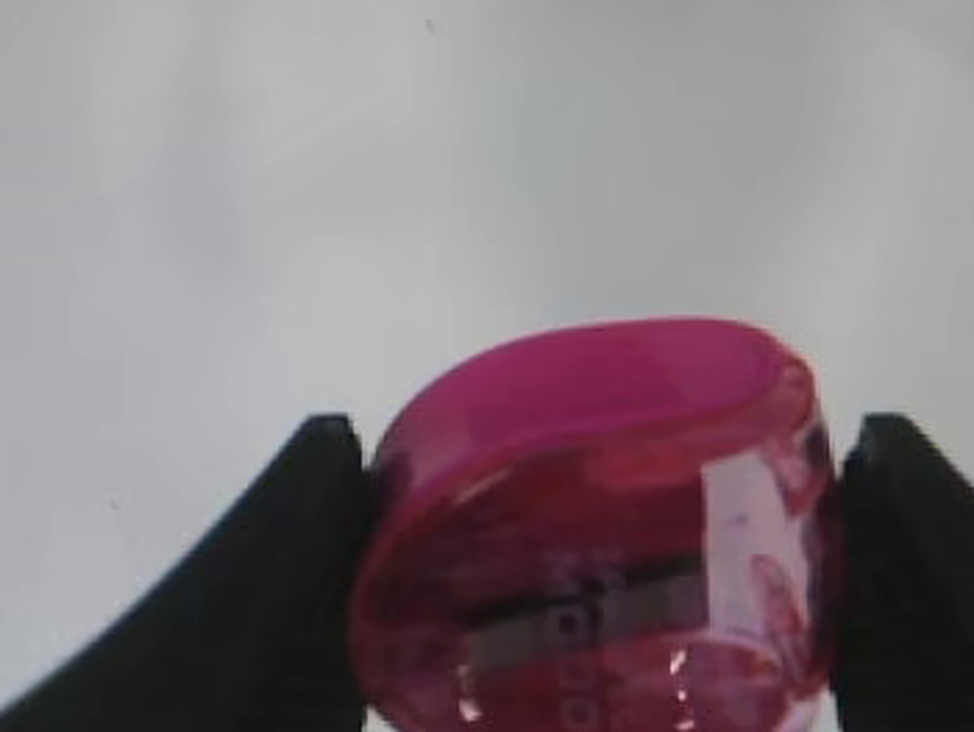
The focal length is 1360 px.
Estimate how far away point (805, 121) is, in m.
0.257
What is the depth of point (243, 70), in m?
0.268
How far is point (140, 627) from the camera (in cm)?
8.5
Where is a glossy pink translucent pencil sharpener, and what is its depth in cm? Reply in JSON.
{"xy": [594, 602], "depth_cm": 10.8}
